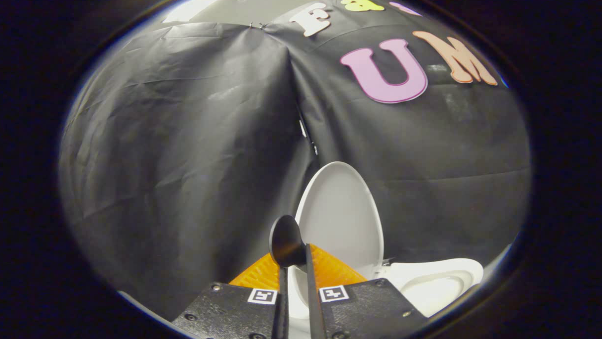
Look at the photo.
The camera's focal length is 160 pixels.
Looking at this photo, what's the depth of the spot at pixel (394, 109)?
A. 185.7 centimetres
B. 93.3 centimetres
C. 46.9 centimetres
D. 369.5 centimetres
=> C. 46.9 centimetres
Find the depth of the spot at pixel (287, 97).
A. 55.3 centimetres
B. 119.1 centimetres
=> A. 55.3 centimetres
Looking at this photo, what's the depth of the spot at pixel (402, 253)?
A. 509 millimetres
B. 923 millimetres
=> A. 509 millimetres
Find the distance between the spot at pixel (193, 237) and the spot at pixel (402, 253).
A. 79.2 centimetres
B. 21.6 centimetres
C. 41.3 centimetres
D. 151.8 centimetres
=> A. 79.2 centimetres
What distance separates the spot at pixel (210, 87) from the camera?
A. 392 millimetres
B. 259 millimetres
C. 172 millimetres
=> A. 392 millimetres
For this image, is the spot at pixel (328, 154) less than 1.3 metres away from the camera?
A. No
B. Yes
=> B. Yes
